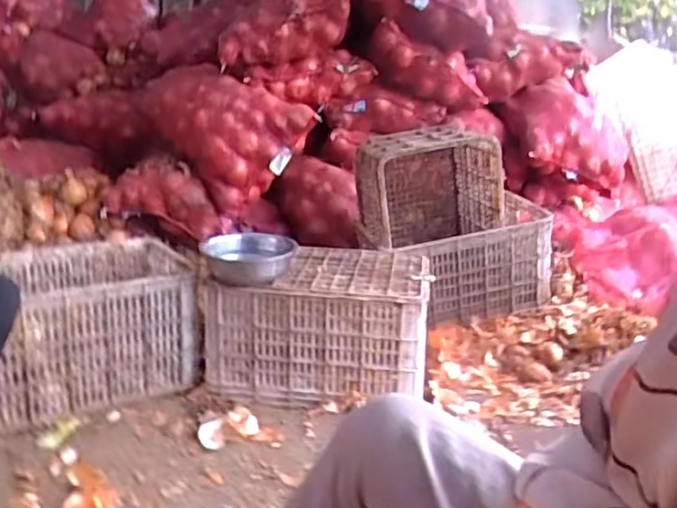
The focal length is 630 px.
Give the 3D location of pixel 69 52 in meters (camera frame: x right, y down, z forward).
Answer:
(-1.032, -0.774, 2.428)

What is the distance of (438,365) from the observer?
1402 millimetres

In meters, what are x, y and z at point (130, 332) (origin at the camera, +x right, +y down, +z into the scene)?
(-0.439, 0.164, 1.331)

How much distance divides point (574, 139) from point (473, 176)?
1.025 feet

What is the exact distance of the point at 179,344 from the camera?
139.7cm

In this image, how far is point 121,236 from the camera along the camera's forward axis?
190.9cm

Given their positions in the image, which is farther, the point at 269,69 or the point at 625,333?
the point at 269,69

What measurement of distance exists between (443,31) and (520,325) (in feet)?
2.434

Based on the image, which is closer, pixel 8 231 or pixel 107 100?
pixel 8 231

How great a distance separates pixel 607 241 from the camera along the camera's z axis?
1658mm

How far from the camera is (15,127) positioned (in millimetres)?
2399

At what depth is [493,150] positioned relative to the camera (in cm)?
142.1

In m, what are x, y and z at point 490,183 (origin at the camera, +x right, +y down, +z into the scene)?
(0.364, -0.170, 1.515)

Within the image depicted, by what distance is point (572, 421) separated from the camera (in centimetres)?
125.8

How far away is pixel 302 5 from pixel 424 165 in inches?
19.75

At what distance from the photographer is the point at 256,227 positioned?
6.434 ft

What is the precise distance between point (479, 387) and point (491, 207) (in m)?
0.434

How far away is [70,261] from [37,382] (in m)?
0.346

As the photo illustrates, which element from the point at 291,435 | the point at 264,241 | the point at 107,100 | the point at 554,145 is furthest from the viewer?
the point at 107,100

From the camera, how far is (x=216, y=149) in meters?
1.728

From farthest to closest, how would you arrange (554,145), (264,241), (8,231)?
(8,231)
(554,145)
(264,241)

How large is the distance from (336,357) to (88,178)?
1.137 meters

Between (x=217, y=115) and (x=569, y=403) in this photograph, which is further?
(x=217, y=115)
